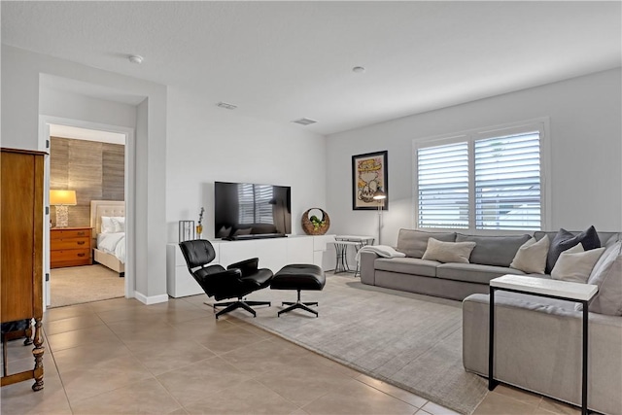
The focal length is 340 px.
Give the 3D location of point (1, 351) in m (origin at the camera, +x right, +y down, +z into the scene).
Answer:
(-2.43, 1.13, 2.68)

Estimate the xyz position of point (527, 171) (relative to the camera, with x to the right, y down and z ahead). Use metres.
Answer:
(2.88, -0.48, 4.55)

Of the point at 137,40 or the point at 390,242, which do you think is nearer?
the point at 137,40

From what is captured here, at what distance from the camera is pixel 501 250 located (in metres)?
4.38

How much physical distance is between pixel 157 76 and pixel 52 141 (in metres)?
4.59

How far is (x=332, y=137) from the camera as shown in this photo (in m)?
7.12

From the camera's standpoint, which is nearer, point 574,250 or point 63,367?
point 63,367

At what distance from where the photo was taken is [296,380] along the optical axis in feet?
7.64

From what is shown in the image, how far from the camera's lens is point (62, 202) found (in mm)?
6910

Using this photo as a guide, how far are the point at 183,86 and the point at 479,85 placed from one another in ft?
12.6

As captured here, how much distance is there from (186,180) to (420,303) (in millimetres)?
3672

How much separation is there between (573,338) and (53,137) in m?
8.88

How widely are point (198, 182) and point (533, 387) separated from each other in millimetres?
4606

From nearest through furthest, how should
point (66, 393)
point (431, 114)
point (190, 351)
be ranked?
1. point (66, 393)
2. point (190, 351)
3. point (431, 114)

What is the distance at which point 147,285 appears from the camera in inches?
169

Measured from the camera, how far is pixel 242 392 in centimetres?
218

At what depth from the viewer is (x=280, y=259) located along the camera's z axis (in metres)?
5.68

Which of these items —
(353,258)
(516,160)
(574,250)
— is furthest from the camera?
(353,258)

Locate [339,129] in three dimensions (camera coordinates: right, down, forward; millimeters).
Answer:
(570, -1546, 6777)

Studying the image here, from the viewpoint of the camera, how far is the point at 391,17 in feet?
9.43

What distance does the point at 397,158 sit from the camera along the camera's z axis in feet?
19.6

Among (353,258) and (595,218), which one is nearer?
(595,218)

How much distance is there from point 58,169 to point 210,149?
409 centimetres
